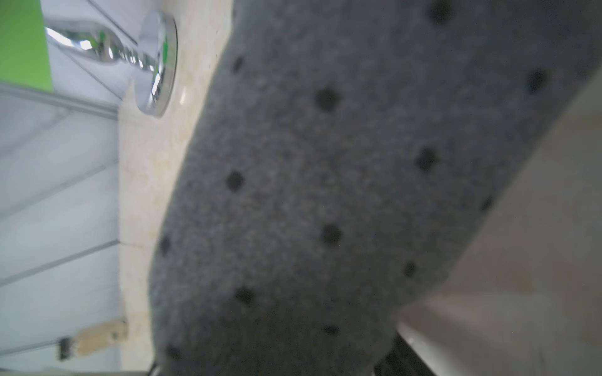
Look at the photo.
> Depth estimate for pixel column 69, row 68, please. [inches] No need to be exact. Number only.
19
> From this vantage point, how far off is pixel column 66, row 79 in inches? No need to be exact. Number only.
19
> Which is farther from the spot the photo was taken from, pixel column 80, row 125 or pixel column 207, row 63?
pixel column 80, row 125
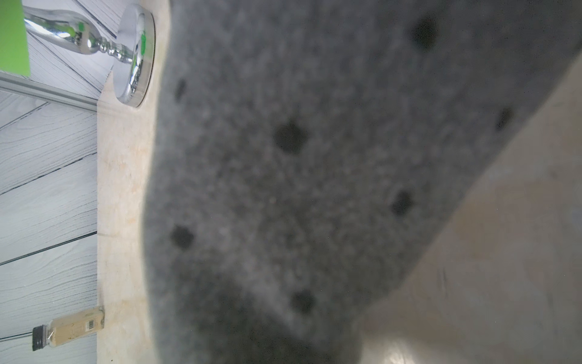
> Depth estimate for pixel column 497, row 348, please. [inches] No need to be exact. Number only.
3
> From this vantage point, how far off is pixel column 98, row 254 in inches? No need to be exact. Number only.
21
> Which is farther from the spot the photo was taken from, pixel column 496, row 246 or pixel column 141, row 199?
pixel column 141, row 199
